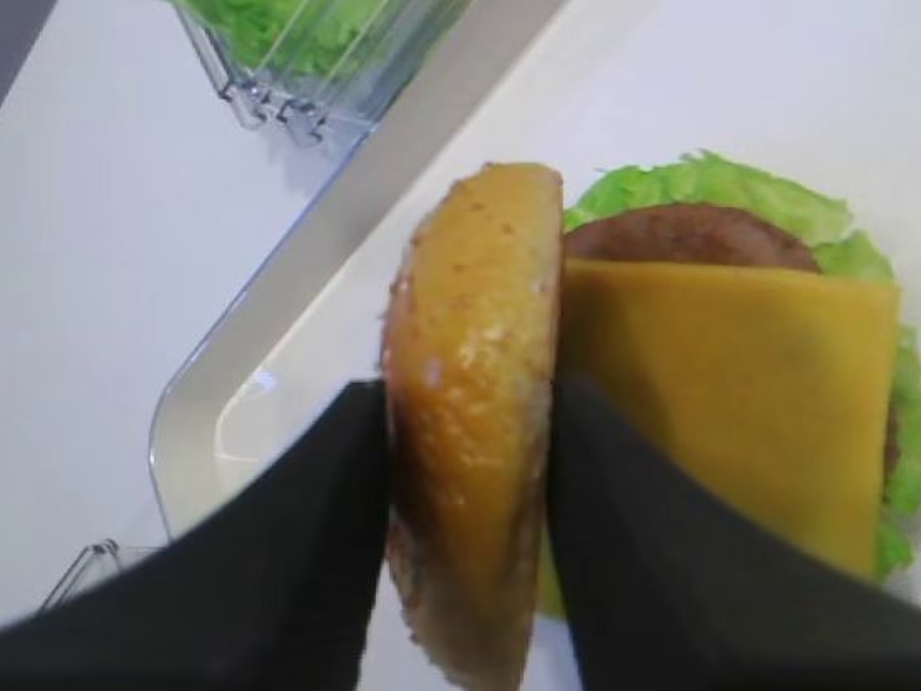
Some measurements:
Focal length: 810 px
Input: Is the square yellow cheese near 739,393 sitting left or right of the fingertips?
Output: right
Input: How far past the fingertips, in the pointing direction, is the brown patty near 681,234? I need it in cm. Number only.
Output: 6.2
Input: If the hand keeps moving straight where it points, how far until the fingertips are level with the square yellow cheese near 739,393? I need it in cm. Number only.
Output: 3.9
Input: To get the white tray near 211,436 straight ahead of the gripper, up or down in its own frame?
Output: down
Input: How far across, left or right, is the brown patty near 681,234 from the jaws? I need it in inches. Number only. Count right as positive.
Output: 1.9
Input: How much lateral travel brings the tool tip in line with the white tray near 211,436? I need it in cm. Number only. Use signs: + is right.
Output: -10.5
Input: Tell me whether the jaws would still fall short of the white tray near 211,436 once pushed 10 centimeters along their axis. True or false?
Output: True.
